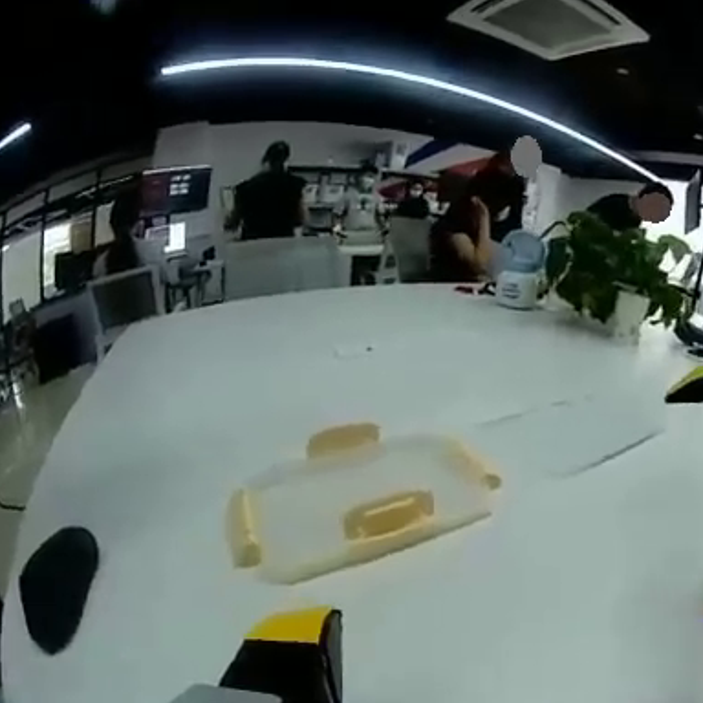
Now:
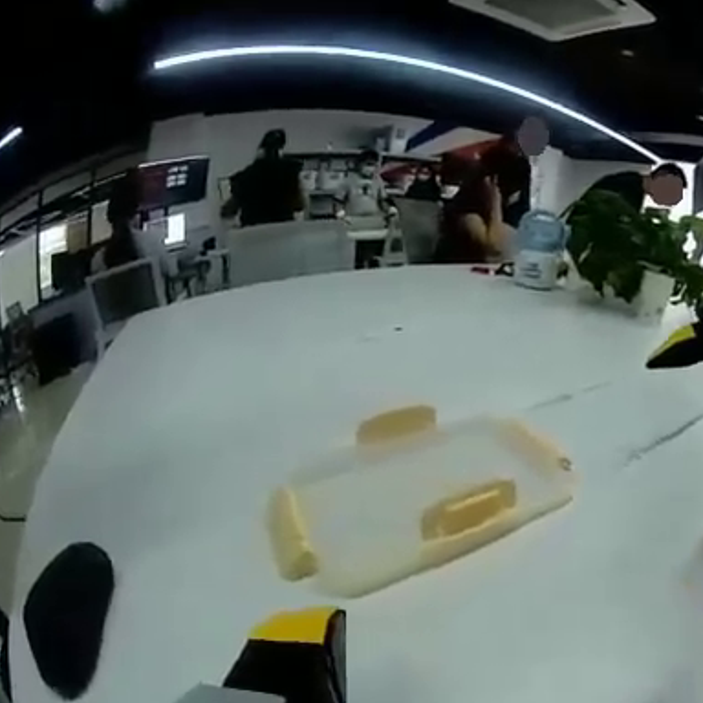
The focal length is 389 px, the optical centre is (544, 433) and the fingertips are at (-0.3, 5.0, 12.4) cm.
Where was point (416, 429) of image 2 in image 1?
[359, 443]
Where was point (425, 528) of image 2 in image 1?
[348, 528]
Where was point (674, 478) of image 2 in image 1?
[608, 496]
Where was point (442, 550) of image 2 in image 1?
[367, 548]
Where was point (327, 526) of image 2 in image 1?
[274, 524]
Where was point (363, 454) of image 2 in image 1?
[311, 465]
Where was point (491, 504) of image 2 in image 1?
[408, 512]
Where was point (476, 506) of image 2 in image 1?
[391, 512]
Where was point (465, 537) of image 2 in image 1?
[386, 539]
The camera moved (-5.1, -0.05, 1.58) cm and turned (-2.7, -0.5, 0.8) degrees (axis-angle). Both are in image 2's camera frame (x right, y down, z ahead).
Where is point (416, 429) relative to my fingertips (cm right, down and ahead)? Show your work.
In image 1: (359, 443)
Lens distortion: too large to triangulate
Depth: about 26.7 cm
Right of the camera: about -9.1 cm
Down from the camera: about -0.3 cm
Offset = (right, down, depth) - fingertips = (-9.1, -0.3, 26.7) - (-0.3, 5.0, 12.4) = (-8.8, -5.3, 14.3) cm
Between the fingers? no
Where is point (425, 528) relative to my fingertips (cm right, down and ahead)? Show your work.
In image 1: (348, 528)
Lens distortion: too large to triangulate
Depth: about 18.4 cm
Right of the camera: about -5.9 cm
Down from the camera: about 4.7 cm
Offset = (right, down, depth) - fingertips = (-5.9, 4.7, 18.4) - (-0.3, 5.0, 12.4) = (-5.6, -0.3, 6.0) cm
Between the fingers? no
